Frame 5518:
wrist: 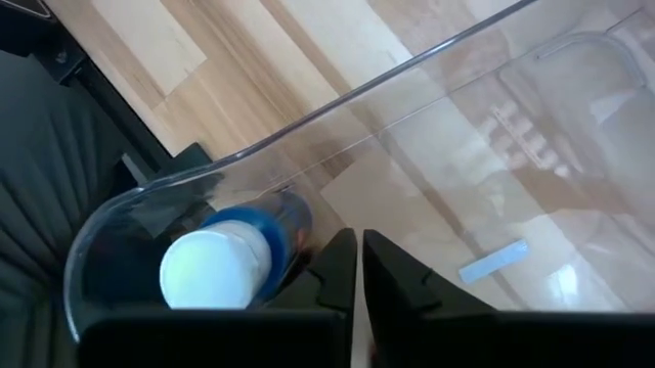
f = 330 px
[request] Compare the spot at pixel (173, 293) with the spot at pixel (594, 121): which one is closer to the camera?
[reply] the spot at pixel (173, 293)
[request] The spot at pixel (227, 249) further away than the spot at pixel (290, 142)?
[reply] no
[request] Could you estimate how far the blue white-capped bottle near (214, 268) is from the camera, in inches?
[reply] 4 inches
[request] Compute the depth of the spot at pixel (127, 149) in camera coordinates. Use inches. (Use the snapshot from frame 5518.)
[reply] 8 inches
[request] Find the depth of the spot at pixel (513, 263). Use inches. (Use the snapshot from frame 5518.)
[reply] 7 inches
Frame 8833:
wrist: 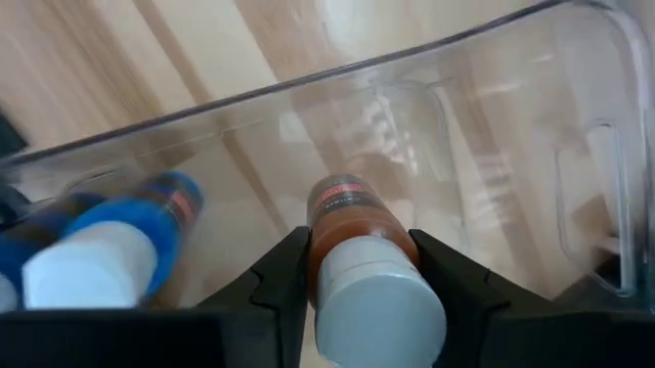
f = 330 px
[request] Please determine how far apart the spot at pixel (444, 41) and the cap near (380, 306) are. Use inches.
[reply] 7 inches
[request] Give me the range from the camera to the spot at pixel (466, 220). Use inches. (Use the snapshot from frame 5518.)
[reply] 7 inches
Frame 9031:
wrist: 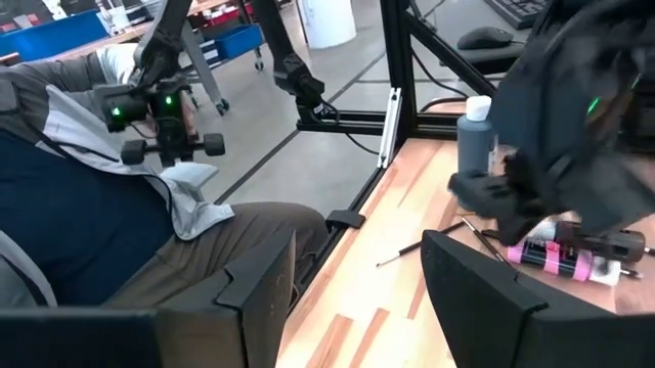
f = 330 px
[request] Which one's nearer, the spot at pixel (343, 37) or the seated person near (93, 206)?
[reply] the seated person near (93, 206)
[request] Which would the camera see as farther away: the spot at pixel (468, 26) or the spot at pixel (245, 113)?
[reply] the spot at pixel (245, 113)
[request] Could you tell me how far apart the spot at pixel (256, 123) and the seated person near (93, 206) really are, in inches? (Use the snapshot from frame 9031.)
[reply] 93 inches
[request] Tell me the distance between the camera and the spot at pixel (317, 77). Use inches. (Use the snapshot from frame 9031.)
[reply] 136 inches
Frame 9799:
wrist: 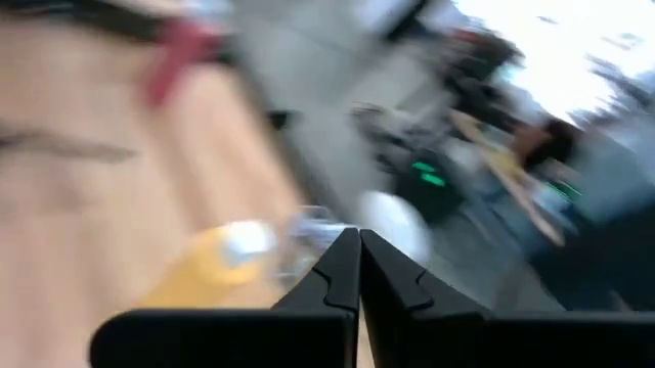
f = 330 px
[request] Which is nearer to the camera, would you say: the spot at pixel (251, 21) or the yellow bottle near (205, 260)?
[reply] the yellow bottle near (205, 260)
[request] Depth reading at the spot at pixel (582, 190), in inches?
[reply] 104 inches
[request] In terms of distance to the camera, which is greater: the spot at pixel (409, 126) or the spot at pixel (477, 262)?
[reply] the spot at pixel (409, 126)
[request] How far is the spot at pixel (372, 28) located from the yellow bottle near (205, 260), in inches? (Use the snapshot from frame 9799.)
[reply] 172 inches
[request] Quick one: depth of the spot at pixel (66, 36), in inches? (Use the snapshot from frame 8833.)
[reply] 6 inches
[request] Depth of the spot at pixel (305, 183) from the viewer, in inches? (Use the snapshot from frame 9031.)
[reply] 82 inches
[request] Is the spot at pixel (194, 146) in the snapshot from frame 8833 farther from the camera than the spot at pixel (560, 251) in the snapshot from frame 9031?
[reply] no
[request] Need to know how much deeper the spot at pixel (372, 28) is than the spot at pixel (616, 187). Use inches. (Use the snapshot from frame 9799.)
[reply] 61 inches
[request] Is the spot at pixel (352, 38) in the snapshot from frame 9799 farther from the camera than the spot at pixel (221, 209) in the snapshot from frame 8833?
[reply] yes
